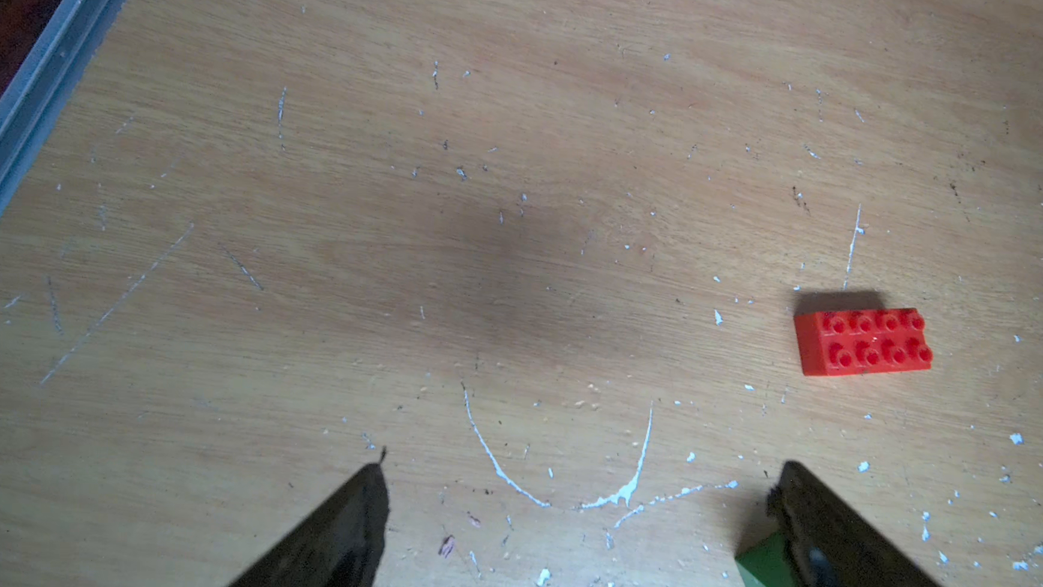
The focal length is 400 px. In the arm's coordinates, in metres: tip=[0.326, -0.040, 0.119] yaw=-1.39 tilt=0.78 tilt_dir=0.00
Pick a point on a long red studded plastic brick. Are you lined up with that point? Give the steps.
Long red studded plastic brick: at (848, 343)
Spot straight below the gripper: (533, 430)
Error right in the picture: about 0.168 m
Error up in the picture: about 0.040 m
Picture right, in the arm's axes = (cos(yaw), sin(yaw)) = (cos(-1.39), sin(-1.39)) = (0.180, -0.984)
Picture up, in the arm's axes = (-sin(yaw), cos(yaw)) = (0.984, 0.180)
Move = error right * picture right + error up * picture up = 0.168 * (0.180, -0.984) + 0.040 * (0.984, 0.180) = (0.070, -0.158) m
New position = tip + move = (0.326, -0.040) + (0.070, -0.158) = (0.396, -0.198) m
Length of the move = sqrt(0.070^2 + (-0.158)^2) = 0.173 m
Lined up (within 0.02 m)? 0.173 >= 0.02, so no
